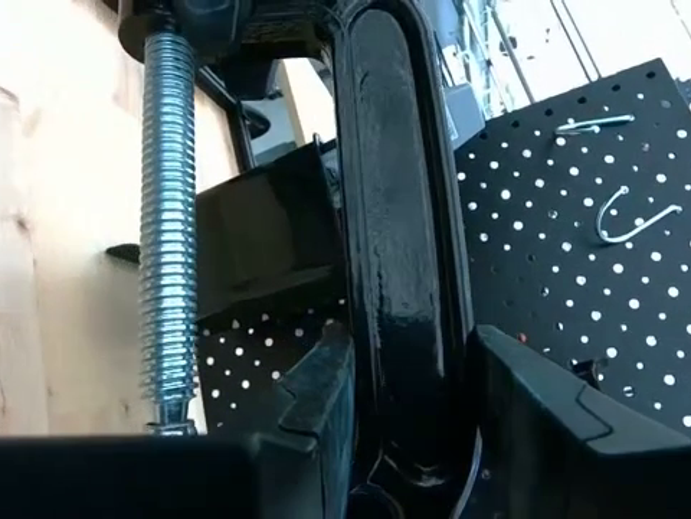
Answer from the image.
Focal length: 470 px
Operator: camera to the spot at pixel [625, 303] longer than camera to the spot at pixel [449, 349]? Format: JSON
Robot: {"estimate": true}
Operator: If I'm looking through this camera, how far away is the spot at pixel [131, 415]? In centimetres, please. Round it. Format: JSON
Robot: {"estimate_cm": 32}
Operator: Need depth of the spot at pixel [562, 408] from the camera. In centimetres, please. Round it. Format: JSON
Robot: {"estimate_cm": 6}
Operator: Can you see whether the spot at pixel [464, 333] or the spot at pixel [632, 289] is farther from the camera? Format: JSON
Robot: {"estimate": "spot at pixel [632, 289]"}
Operator: Let me know the depth of the spot at pixel [673, 245]. In centimetres, please. Round it. Format: JSON
Robot: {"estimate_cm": 30}
Operator: Distance between the spot at pixel [464, 333] and the spot at pixel [625, 303] please
In centimetres, please. Round it. Format: JSON
Robot: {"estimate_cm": 26}
Operator: Next, the distance between the spot at pixel [131, 415] and the spot at pixel [673, 245]. In centimetres, please. Round it. Format: JSON
Robot: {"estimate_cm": 38}
Operator: The spot at pixel [632, 289] from the spot at pixel [449, 349], distance? In centimetres, please. Round it. Format: JSON
Robot: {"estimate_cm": 26}
